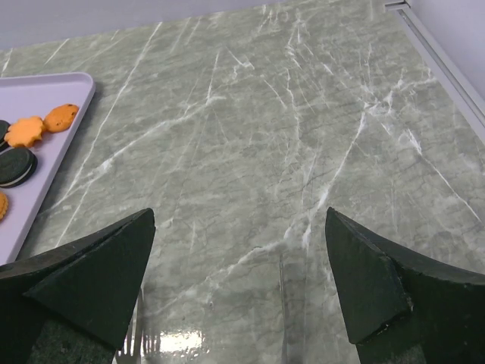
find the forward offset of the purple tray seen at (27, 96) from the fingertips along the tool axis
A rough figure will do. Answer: 247mm in the pointing direction.
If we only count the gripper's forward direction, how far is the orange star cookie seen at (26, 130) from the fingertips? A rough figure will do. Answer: Close to 169mm.
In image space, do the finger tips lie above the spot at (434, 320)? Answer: Yes.
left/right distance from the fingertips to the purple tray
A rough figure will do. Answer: It's 286mm left.
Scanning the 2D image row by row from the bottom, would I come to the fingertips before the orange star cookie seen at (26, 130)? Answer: Yes.
